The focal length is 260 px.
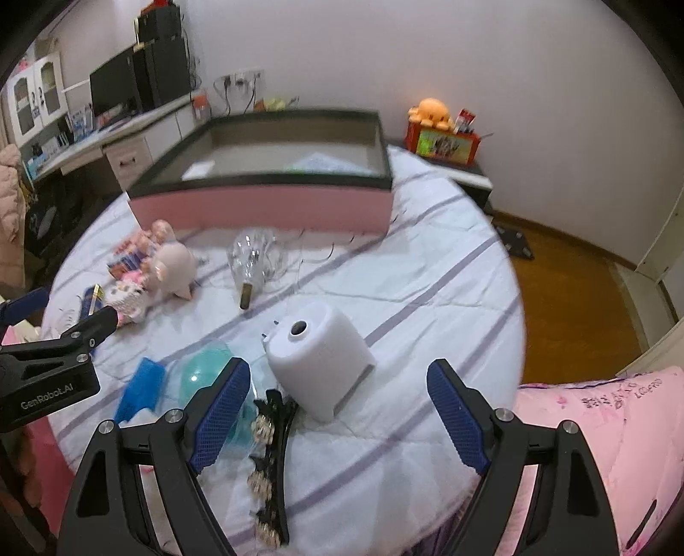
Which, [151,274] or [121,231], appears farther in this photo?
[121,231]

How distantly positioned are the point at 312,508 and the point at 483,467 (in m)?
0.10

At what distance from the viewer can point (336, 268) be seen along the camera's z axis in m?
0.21

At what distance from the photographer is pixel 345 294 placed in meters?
0.19

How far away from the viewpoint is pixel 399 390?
0.491 feet

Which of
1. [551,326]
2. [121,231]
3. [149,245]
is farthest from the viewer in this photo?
[551,326]

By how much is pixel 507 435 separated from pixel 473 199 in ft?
3.95

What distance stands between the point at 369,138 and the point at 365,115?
0.129 ft

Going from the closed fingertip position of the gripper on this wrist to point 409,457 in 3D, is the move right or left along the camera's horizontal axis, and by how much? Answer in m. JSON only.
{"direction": "right", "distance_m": 0.040}

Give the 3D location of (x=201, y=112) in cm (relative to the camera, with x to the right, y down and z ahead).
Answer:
(-70.1, -94.0, 99.9)

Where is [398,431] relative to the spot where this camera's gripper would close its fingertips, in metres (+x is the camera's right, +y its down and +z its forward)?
(0.034, 0.043, 0.005)

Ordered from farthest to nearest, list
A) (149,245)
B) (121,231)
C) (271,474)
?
(121,231)
(149,245)
(271,474)

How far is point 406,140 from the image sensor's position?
1.13 metres

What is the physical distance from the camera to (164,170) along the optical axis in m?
0.26

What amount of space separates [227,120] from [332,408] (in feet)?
1.47

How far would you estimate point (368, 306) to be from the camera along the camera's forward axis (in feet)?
0.62

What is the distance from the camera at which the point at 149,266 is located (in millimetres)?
171

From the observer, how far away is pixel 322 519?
10.3 centimetres

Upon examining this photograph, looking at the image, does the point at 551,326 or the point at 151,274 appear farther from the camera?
the point at 551,326

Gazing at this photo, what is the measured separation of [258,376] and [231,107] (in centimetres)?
149.9

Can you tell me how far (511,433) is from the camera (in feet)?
0.20

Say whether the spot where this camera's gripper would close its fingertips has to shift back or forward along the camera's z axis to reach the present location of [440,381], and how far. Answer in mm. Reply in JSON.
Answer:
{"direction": "back", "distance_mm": 30}

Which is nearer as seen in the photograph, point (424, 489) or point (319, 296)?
point (424, 489)

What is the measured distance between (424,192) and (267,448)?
0.29 meters

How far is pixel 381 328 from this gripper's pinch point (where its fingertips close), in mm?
57

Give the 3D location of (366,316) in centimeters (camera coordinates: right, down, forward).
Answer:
(2.0, 1.6, 18.2)

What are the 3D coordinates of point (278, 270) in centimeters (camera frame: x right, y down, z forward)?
(-4.7, -1.9, 20.9)
